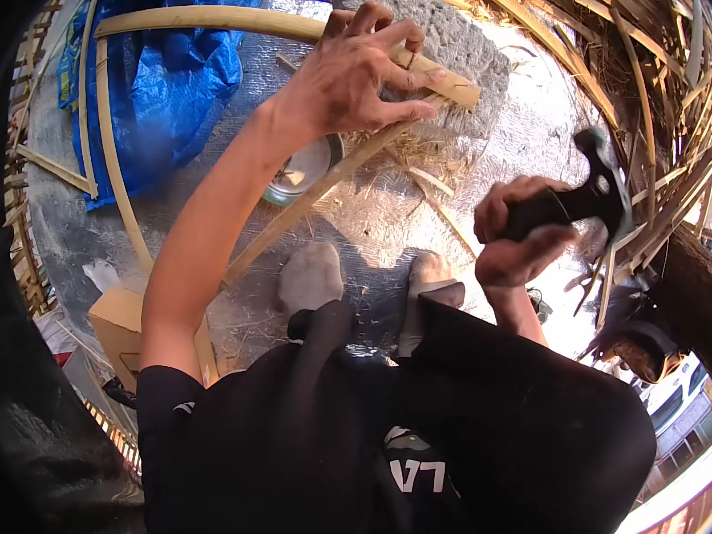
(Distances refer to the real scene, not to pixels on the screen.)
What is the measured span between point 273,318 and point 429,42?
48.0 centimetres

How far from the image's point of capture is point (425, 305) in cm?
37.4

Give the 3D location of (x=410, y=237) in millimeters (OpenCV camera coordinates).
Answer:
(81, -44, 403)

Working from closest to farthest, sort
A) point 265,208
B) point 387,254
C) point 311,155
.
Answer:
point 311,155
point 265,208
point 387,254

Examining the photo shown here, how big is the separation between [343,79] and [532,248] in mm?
189

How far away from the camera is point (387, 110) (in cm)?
21.1

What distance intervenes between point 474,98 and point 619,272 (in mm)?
620

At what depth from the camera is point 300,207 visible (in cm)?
27.8

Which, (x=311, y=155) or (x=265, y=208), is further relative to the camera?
(x=265, y=208)

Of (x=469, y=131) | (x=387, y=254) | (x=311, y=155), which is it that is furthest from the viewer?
(x=387, y=254)

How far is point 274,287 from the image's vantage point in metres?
0.431

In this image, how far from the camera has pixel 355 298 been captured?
0.445m

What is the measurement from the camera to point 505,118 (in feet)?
1.034

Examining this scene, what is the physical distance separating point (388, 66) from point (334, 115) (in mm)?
60

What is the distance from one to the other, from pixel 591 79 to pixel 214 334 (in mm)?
879

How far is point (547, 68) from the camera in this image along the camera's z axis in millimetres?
269

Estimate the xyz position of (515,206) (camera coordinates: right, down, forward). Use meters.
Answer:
(0.120, -0.046, 0.178)

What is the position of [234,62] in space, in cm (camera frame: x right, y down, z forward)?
(-12.6, -20.1, 19.6)

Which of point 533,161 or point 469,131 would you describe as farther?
point 533,161

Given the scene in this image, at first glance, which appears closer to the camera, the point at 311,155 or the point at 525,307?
the point at 525,307

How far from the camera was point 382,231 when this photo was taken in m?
0.394

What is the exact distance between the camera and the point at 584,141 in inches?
12.76

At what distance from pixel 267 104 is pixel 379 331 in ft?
1.354
